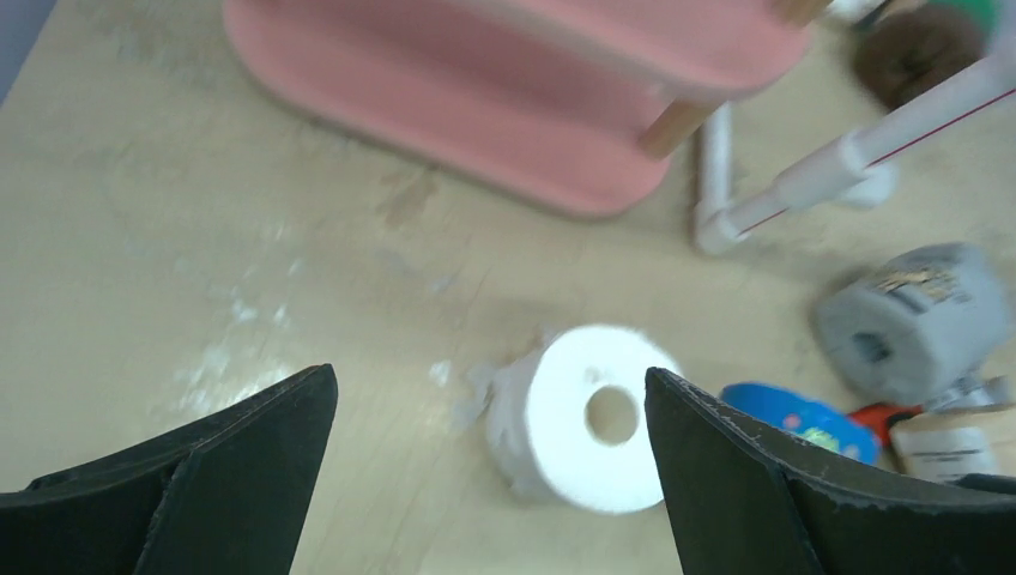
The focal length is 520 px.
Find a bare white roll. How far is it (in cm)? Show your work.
Location: (555, 460)
Edges: (568, 502), (592, 325)
Apparent size = sqrt((592 - 568)^2 + (502 - 325)^2) = 179 px
True size: about 10.5 cm
Depth = focal length * true size / apparent size = 520 * 10.5 / 179 = 30.5 cm
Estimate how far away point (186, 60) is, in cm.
41.3
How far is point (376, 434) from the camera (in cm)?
37.1
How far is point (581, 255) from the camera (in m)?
0.458
